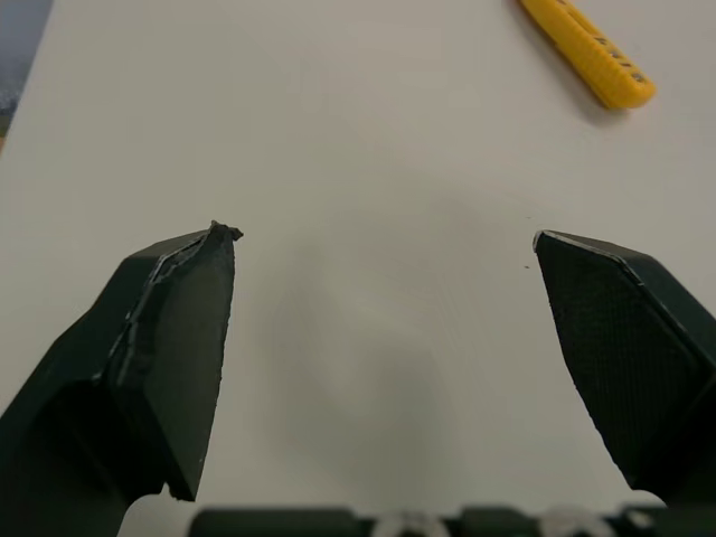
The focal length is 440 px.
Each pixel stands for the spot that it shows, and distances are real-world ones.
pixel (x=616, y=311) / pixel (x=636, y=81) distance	15.3 cm
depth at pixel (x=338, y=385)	11.9 cm
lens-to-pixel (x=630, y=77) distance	17.8 cm
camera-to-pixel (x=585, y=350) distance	7.9 cm
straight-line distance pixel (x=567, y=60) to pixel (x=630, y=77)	3.2 cm
